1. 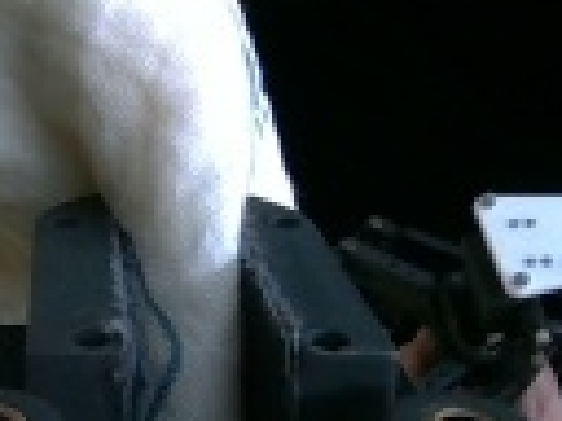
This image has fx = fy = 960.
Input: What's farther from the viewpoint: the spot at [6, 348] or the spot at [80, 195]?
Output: the spot at [80, 195]
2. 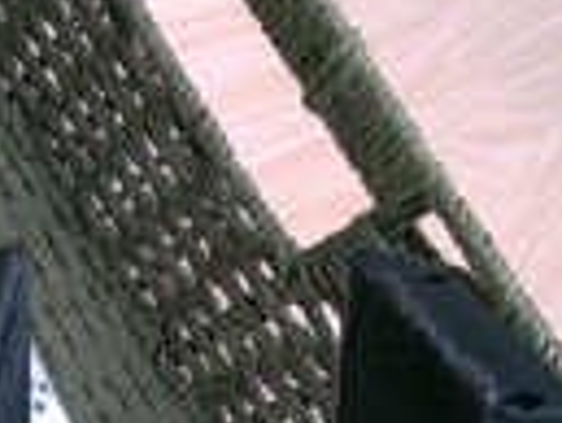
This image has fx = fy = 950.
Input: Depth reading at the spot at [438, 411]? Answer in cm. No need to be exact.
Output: about 8 cm
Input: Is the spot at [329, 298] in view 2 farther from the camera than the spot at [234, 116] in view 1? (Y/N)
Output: Y
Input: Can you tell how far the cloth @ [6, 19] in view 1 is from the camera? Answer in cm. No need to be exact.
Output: about 10 cm
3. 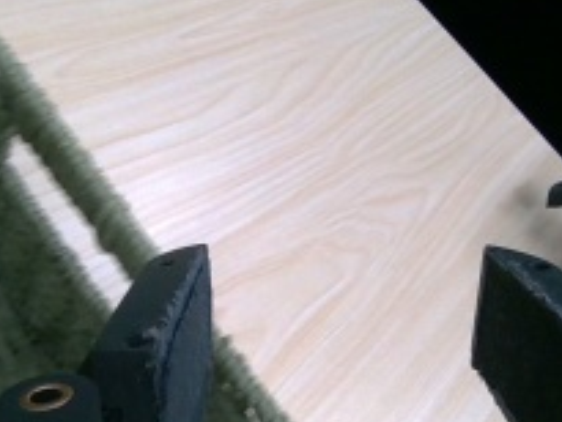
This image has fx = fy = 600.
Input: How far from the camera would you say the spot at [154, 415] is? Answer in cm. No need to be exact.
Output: about 7 cm
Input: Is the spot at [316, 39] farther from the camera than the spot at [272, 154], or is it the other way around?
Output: the spot at [316, 39]
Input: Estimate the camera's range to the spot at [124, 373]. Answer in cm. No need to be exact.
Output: about 7 cm
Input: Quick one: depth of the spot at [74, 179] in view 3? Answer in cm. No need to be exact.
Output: about 17 cm
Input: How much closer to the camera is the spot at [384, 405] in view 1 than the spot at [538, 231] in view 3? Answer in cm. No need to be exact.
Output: 42 cm
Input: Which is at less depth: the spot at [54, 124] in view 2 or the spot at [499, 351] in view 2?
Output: the spot at [499, 351] in view 2
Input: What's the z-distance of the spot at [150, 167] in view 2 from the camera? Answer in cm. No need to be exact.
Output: about 26 cm
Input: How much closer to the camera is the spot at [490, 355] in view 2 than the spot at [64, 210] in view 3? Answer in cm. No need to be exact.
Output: 22 cm
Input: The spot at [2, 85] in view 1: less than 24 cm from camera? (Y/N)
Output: Y
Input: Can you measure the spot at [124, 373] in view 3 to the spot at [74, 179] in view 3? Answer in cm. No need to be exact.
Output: about 11 cm
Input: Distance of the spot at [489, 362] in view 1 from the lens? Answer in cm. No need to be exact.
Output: about 47 cm
